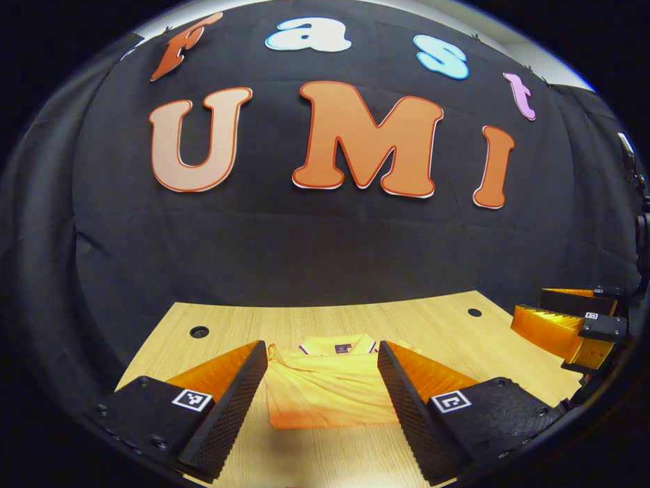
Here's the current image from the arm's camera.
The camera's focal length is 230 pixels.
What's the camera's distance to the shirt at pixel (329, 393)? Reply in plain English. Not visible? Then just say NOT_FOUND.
35.1 centimeters.
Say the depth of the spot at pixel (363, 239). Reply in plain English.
Around 58.5 centimeters.
